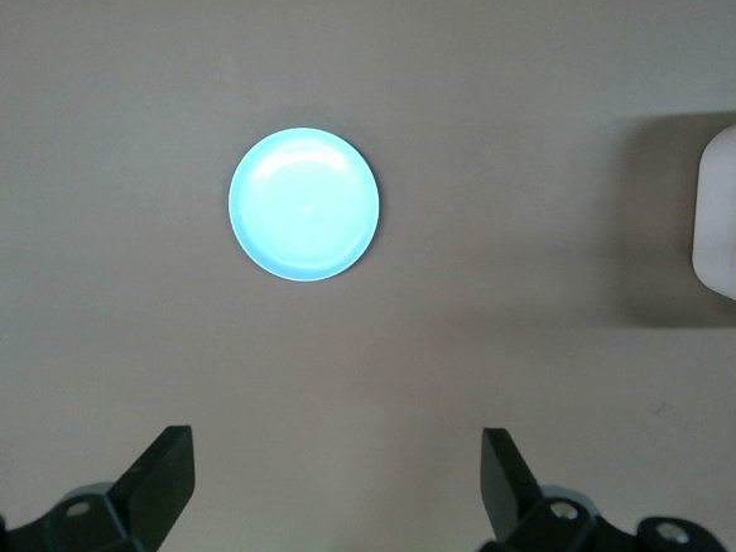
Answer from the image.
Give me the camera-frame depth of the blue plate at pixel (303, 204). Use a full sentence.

The blue plate at pixel (303, 204) lies at roughly 60.6 centimeters from the camera.

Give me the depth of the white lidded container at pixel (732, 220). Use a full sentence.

The white lidded container at pixel (732, 220) lies at roughly 48.9 centimeters from the camera.

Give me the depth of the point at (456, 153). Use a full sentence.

The point at (456, 153) lies at roughly 59.0 centimeters from the camera.

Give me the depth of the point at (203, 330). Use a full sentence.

The point at (203, 330) lies at roughly 65.0 centimeters from the camera.

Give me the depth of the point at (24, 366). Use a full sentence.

The point at (24, 366) lies at roughly 67.6 centimeters from the camera.

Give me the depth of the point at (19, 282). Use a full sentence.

The point at (19, 282) lies at roughly 65.4 centimeters from the camera.

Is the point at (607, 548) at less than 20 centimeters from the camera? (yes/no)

yes

